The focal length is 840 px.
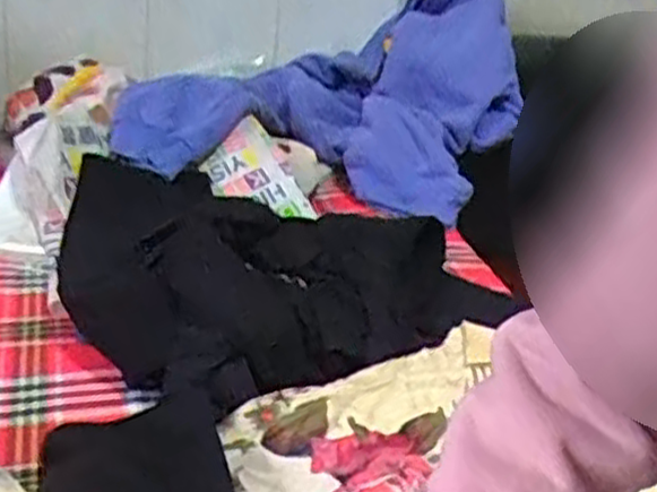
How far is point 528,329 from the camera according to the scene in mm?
405

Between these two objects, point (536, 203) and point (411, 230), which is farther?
point (536, 203)

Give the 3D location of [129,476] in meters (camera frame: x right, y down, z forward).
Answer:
(-0.132, 0.153, 0.564)

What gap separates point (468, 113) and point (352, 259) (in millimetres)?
505

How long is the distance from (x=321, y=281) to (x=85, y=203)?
0.306m

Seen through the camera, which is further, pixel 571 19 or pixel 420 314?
pixel 571 19

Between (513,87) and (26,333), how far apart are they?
2.704 ft

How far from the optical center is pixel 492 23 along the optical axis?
1.390 meters

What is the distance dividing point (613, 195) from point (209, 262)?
1.222 metres

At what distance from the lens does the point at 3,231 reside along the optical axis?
95.8 cm

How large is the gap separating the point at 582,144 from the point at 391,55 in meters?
0.539

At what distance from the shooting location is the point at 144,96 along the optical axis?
1.044m

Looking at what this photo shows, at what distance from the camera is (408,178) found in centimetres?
119.4

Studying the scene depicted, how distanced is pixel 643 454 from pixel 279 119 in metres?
0.936

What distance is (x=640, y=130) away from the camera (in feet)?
5.788

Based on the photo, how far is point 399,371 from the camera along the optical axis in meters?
0.779

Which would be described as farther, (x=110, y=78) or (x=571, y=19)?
(x=571, y=19)

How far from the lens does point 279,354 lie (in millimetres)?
780

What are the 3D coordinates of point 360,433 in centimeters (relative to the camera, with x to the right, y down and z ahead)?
(2.6, 15.2, 68.3)

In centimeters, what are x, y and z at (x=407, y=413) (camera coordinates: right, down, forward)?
(6.7, 14.2, 71.3)

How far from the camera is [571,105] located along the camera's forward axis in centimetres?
169.8

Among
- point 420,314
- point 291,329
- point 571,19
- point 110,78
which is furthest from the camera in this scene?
point 571,19

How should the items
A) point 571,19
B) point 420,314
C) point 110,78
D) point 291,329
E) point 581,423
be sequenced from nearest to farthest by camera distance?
1. point 581,423
2. point 291,329
3. point 420,314
4. point 110,78
5. point 571,19
